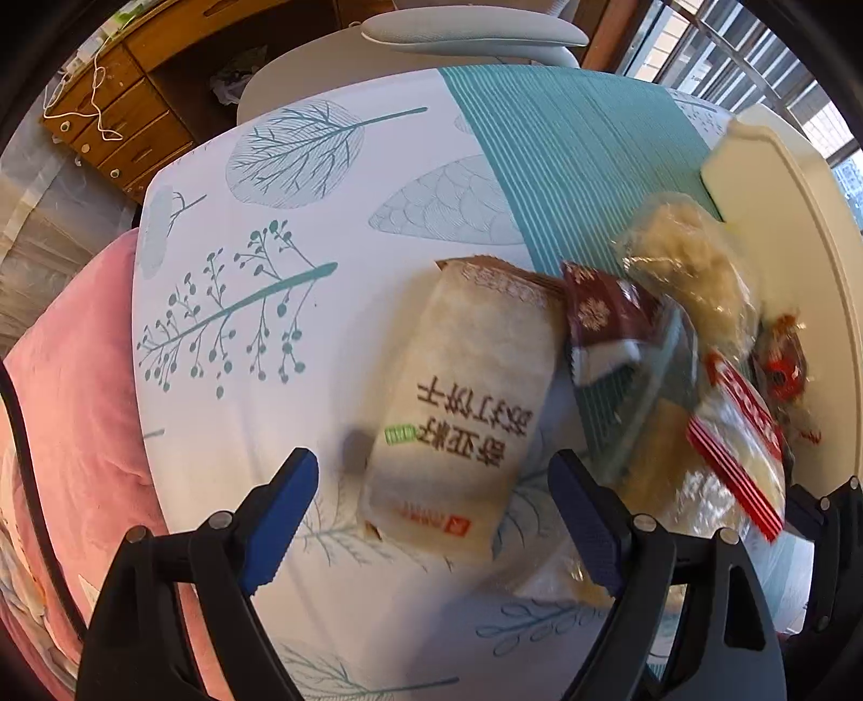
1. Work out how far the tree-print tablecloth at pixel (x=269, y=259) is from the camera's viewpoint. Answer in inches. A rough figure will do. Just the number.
6
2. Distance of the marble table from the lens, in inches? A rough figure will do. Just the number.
not visible
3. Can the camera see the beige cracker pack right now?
yes
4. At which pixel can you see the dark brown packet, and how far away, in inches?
(x=599, y=318), 5 in
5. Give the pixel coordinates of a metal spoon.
can't see any metal spoon
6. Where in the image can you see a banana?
not in frame
